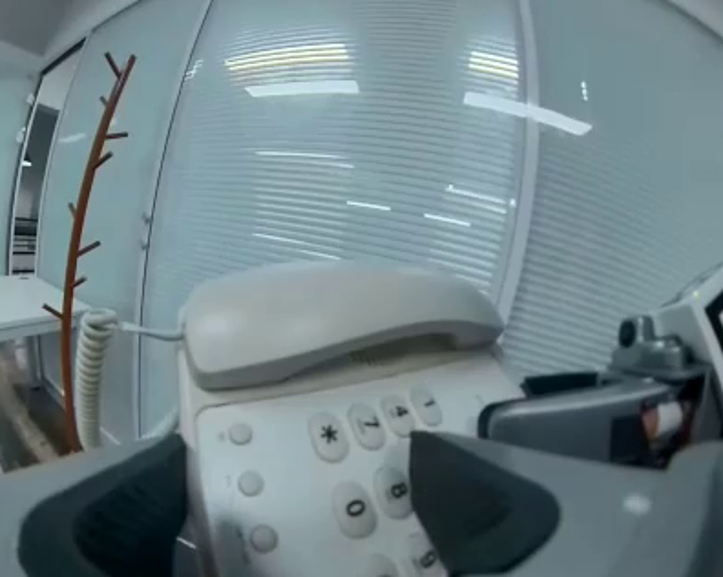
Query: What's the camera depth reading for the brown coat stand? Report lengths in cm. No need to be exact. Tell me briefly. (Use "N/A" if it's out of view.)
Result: Close to 56 centimetres.
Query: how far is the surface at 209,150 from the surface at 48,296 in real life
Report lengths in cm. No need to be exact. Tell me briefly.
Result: They're about 106 centimetres apart.
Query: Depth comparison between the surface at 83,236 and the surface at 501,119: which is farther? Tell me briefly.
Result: The surface at 83,236, I'd say.
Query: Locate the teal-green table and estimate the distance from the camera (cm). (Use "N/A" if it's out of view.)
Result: N/A
